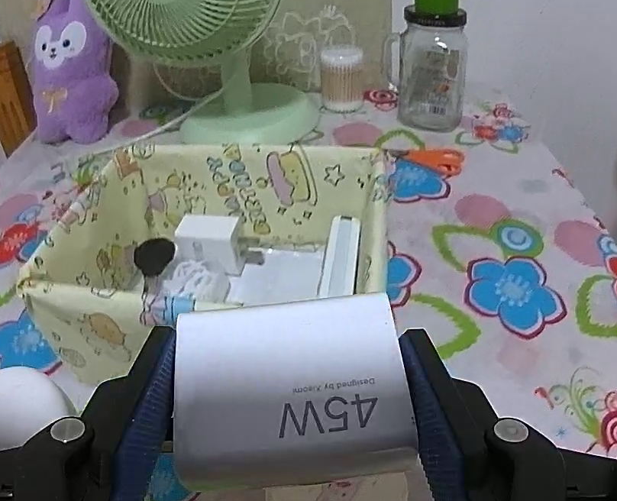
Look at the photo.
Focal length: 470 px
camera-nearest of the spot at pixel column 253, row 18 and the spot at pixel column 397, row 418: spot at pixel column 397, row 418
camera-nearest of the spot at pixel column 431, row 369 and the spot at pixel column 578, row 363: spot at pixel column 431, row 369
camera-nearest of the spot at pixel column 479, row 357 and the spot at pixel column 484, row 20: spot at pixel column 479, row 357
depth of the spot at pixel column 29, row 137 (cm): 60.4
spatial distance the spot at pixel column 479, row 357 to the spot at pixel column 253, row 18 (cm): 34.4
real distance the spot at pixel column 431, row 369 to the spot at pixel column 578, row 363 (cm): 24.1
